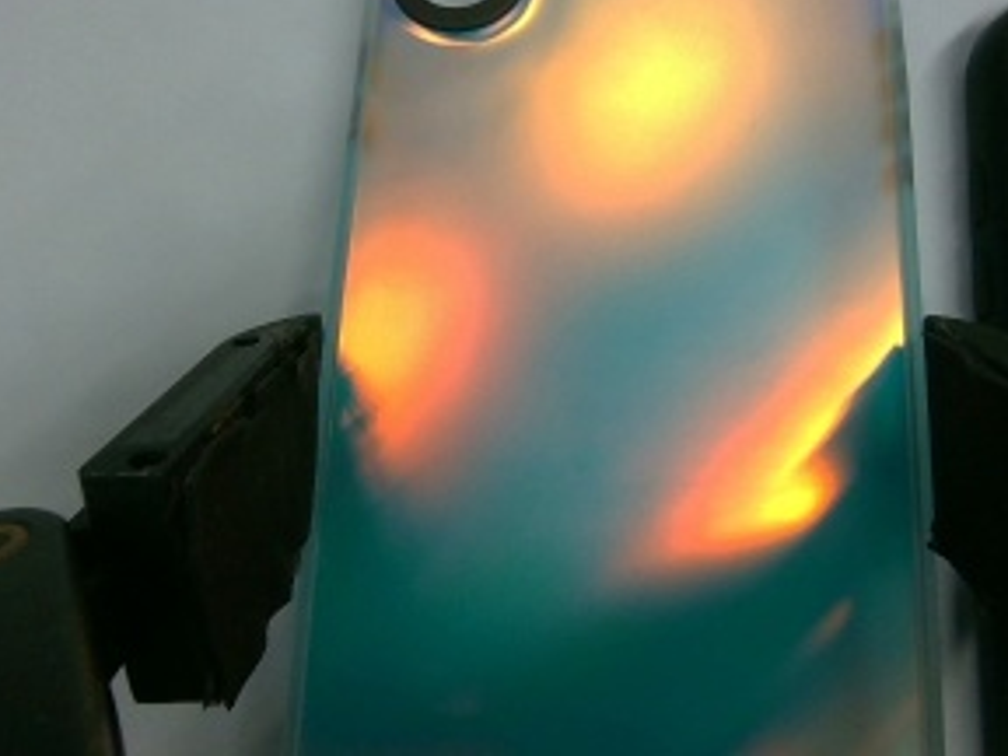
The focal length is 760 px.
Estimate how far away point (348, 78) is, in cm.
11.8
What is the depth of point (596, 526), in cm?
8.7
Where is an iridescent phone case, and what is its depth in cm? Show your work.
Pixel: (614, 579)
Edge pixels: (341, 336), (901, 336)
Size in pixels = 901 - 341 = 560 px
True size ≈ 6.7 cm
Depth = focal length · true size / size in pixels = 760 · 6.7 / 560 = 9.1 cm
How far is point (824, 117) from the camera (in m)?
0.095
